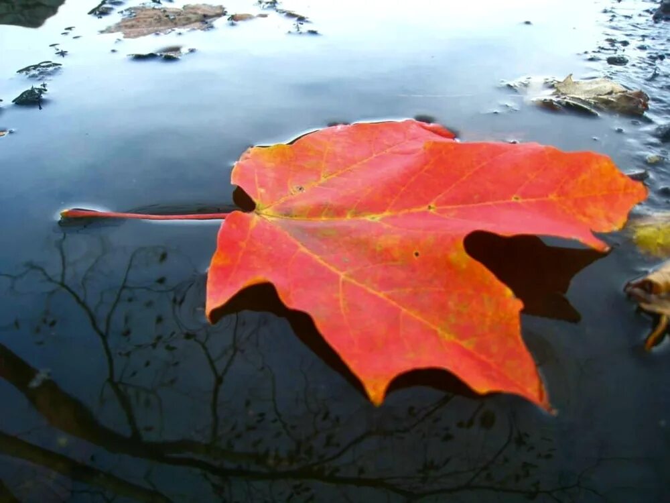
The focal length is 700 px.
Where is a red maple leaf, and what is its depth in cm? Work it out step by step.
Position in the image: (407, 241)
Opposite edges: (218, 245), (624, 221)
Apparent span = √((624 - 218)² + (245 - 221)²) = 407 px
Physical span ≈ 9.3 cm
Depth = focal length · physical span / apparent span = 700 · 9.3 / 407 = 16.0 cm
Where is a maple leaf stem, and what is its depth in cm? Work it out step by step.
Position in the image: (138, 216)
Opposite edges: (60, 213), (226, 216)
Apparent span = √((226 - 60)² + (216 - 213)²) = 166 px
Physical span ≈ 4.5 cm
Depth = focal length · physical span / apparent span = 700 · 4.5 / 166 = 19.0 cm
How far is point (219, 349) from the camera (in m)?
0.16
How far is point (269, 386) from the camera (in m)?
0.15
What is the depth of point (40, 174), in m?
0.21
